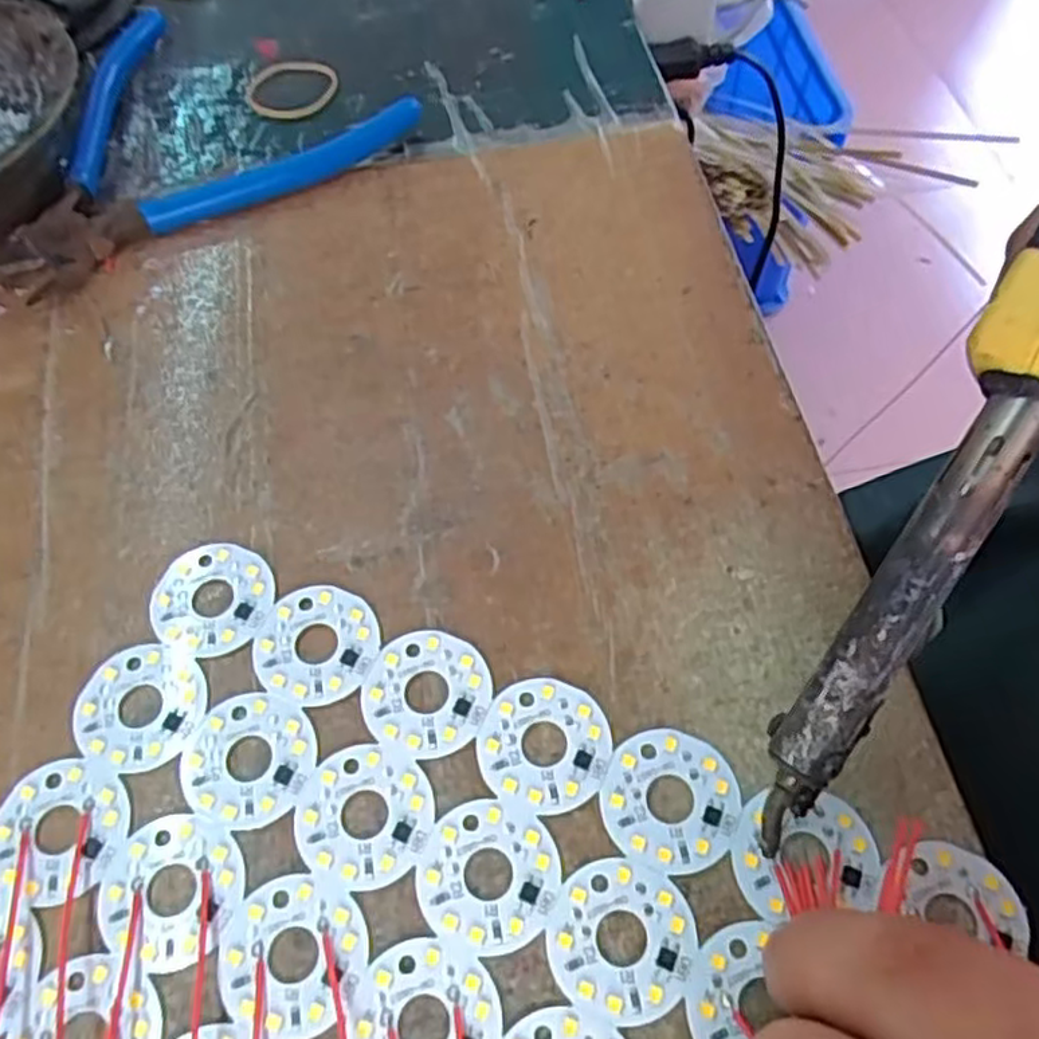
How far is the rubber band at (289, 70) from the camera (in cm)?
32.2
